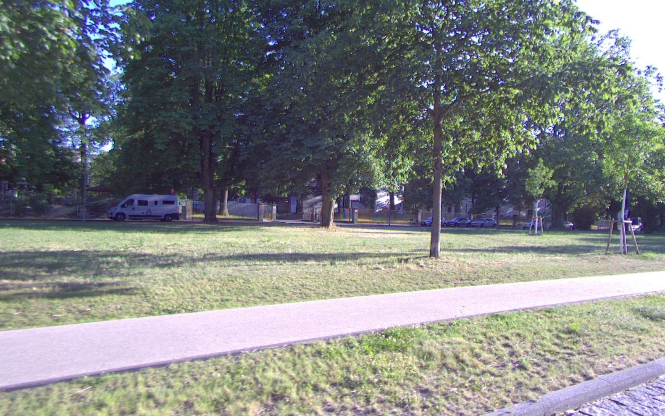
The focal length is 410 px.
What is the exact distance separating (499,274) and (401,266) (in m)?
2.25

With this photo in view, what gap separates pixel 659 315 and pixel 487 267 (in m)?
3.79

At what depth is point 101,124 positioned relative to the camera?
65016 mm

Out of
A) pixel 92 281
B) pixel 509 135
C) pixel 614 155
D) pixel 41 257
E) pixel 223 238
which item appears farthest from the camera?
pixel 614 155

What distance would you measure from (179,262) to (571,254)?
40.5ft

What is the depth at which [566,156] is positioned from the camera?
41.6 metres

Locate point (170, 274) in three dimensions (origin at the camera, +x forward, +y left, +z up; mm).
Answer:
(7126, 2831, -1112)

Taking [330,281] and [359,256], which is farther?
[359,256]

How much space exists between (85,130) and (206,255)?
6574cm

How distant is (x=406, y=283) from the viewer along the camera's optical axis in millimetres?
7790

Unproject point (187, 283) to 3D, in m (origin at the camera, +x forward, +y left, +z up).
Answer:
(6.69, 2.38, -1.18)

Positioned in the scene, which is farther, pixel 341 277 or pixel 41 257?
pixel 41 257

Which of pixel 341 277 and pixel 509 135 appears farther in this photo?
pixel 509 135

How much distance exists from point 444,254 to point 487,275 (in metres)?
3.65

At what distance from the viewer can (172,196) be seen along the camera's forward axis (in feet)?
127

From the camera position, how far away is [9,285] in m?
5.74

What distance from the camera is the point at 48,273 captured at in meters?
6.70

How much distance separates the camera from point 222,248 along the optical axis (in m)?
11.8

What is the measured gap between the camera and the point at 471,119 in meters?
11.0

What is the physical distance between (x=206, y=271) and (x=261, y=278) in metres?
1.07

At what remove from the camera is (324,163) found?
92.0 feet

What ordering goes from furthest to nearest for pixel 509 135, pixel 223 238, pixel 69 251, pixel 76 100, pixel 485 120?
pixel 223 238, pixel 485 120, pixel 509 135, pixel 69 251, pixel 76 100

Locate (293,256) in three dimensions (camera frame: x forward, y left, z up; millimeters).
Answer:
(10744, 1014, -1209)
